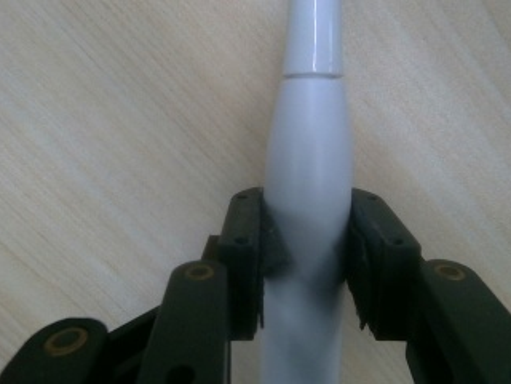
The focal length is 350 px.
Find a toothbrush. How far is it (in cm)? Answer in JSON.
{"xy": [310, 156], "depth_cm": 8.4}
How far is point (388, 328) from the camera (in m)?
0.077
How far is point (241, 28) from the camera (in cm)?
10.6
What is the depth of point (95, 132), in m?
0.115
